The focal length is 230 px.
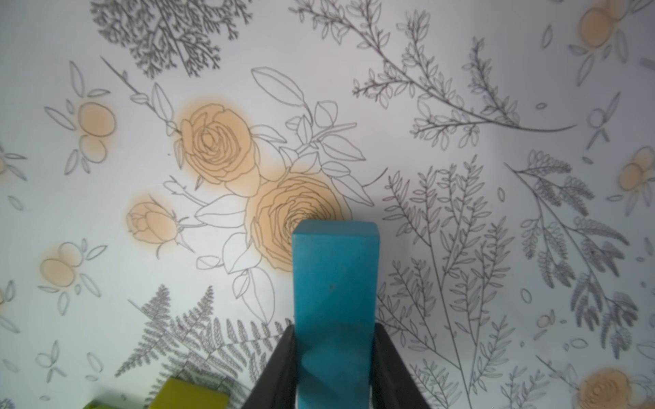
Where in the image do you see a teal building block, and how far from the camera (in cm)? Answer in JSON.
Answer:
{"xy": [335, 283], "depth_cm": 7.7}

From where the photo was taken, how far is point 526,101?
0.088m

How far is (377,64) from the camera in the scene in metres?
0.083

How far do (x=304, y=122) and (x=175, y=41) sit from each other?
5.1 cm

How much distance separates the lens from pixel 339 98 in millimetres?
85

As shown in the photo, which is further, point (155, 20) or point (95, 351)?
point (95, 351)

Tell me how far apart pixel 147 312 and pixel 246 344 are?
4.3 cm

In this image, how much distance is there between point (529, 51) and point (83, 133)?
166mm

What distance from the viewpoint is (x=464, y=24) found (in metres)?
0.082

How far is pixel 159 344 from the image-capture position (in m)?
0.101

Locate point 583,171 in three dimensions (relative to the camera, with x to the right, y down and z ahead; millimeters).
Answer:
(104, -13, 94)

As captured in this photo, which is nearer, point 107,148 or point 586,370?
point 107,148

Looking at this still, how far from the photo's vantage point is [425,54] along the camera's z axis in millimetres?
83

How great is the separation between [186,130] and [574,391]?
0.213 metres

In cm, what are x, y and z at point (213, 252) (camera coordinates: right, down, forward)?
(-4.8, 1.8, 9.4)

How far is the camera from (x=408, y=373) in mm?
68

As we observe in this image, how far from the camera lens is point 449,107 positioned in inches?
3.43
